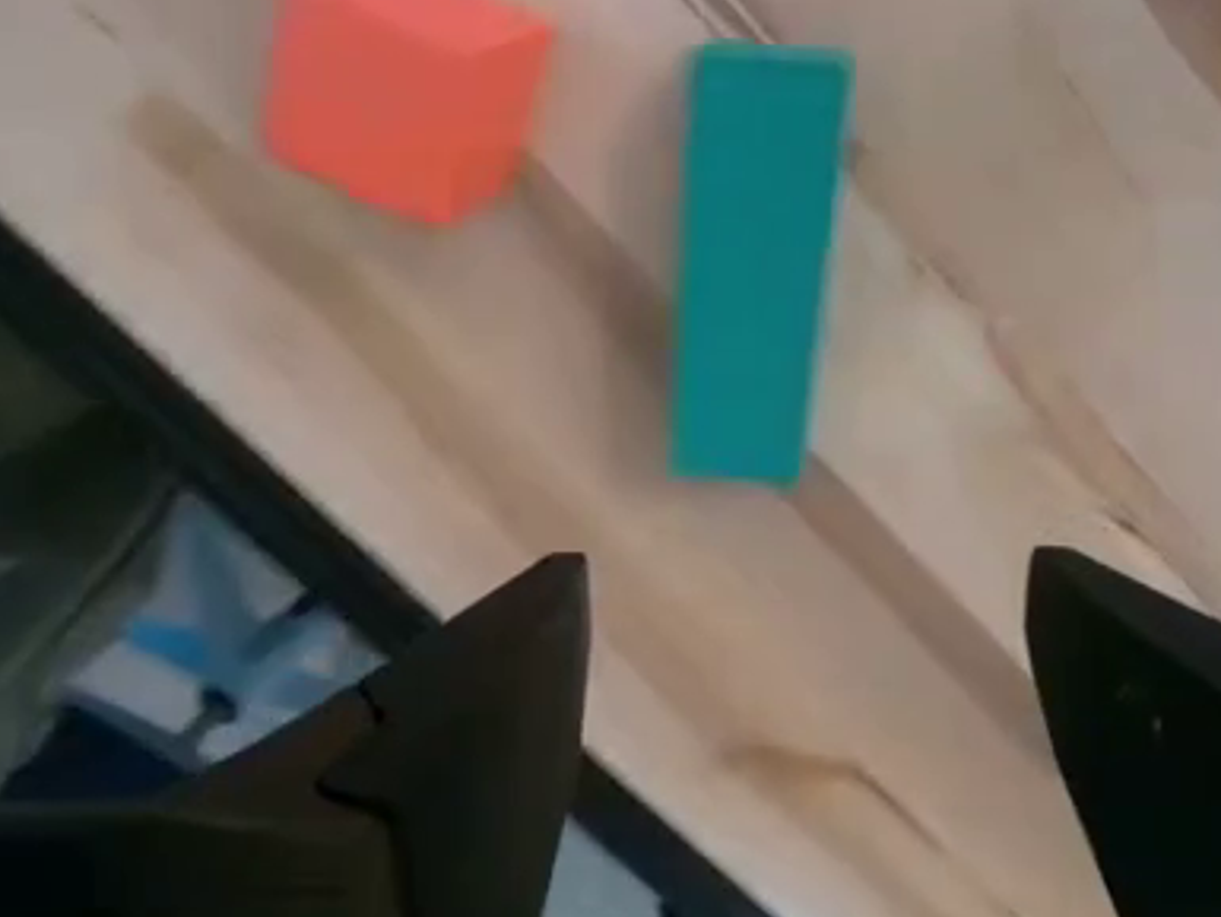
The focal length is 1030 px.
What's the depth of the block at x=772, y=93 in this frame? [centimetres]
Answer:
15.5 centimetres
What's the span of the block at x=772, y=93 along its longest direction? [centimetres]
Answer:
7.2 centimetres
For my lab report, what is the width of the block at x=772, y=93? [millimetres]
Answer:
24 millimetres
